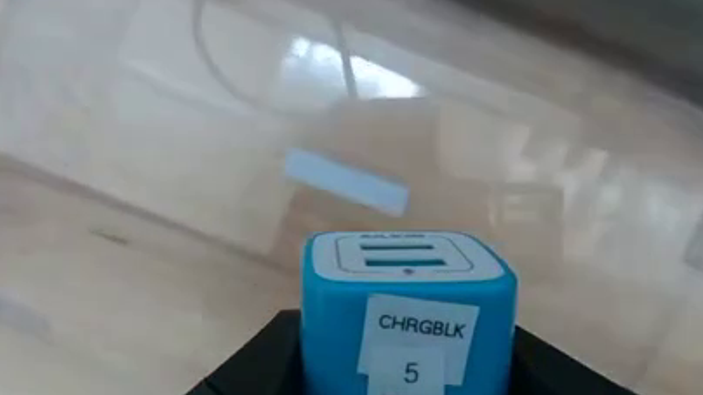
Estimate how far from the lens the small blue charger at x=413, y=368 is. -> 7.9 centimetres.
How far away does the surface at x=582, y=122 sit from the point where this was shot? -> It's roughly 17.0 centimetres from the lens.
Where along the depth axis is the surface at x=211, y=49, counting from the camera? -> I'd estimate 17.5 centimetres.
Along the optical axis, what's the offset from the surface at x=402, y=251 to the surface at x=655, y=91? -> The surface at x=655, y=91 sits 7.4 centimetres further back.
